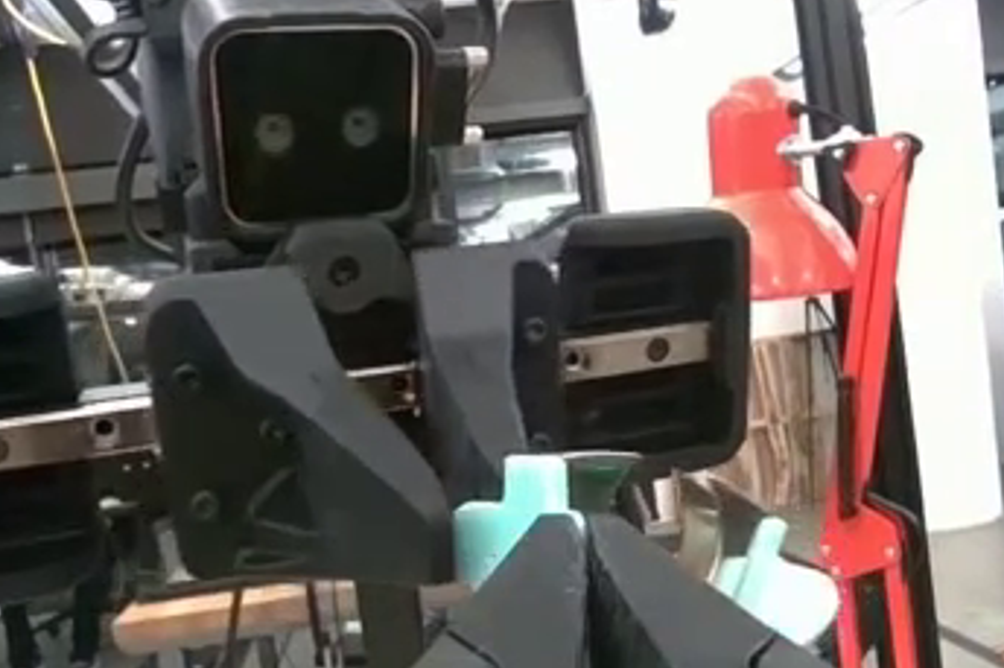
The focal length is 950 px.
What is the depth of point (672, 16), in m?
4.925
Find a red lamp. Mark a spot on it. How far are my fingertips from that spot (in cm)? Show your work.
Where the fingertips would meet: pixel (587, 556), depth ≈ 11.0 cm
Red lamp: pixel (801, 240), depth ≈ 56.4 cm
Ahead = object depth − fingertip depth = 56.4 − 11.0 = 45.4 cm
Right of the fingertips ≈ 17.0 cm
Down from the fingertips ≈ -10.9 cm
Straight-line distance = √(ahead² + right² + down²) = √(45.4² + 17.0² + (-10.9)²) = 49.7 cm
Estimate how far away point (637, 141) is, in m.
5.017
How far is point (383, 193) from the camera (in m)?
0.216
